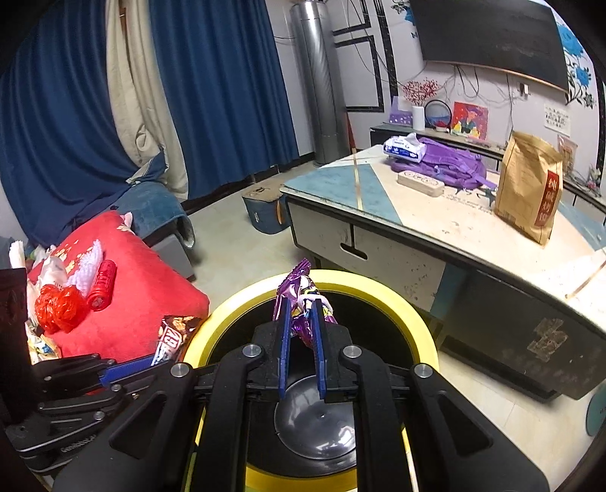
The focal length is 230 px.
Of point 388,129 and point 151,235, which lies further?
point 388,129

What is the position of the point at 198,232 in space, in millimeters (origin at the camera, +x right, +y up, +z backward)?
(-757, 118, -1585)

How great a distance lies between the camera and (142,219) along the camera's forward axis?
2.810 ft

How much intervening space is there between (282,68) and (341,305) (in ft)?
7.701

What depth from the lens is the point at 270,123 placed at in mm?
1926

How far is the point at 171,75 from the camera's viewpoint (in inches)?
47.53

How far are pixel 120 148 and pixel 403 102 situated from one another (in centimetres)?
229.8

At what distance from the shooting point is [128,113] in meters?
1.081

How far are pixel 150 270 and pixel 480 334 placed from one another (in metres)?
0.730

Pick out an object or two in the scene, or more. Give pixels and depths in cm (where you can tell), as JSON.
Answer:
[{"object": "purple wrapper", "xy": [299, 288], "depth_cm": 15.0}, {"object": "brown paper bag", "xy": [530, 189]}, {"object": "blue box", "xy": [261, 212], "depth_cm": 130.1}, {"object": "low table", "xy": [417, 227], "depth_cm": 49.5}, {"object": "red net bag", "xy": [57, 307]}]

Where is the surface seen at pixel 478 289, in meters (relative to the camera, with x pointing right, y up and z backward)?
(0.397, -0.091, -0.404)

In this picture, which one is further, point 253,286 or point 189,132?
point 189,132

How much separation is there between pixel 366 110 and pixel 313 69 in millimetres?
658

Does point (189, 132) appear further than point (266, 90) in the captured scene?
No

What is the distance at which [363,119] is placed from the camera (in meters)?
2.023

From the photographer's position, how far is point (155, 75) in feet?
3.662

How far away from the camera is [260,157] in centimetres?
204.3

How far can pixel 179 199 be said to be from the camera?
1769 millimetres
